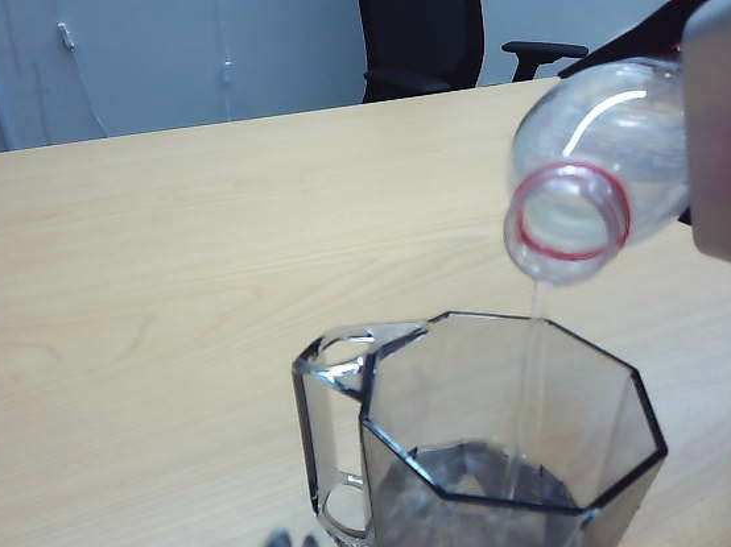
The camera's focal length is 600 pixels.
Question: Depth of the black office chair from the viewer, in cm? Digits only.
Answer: 164.1

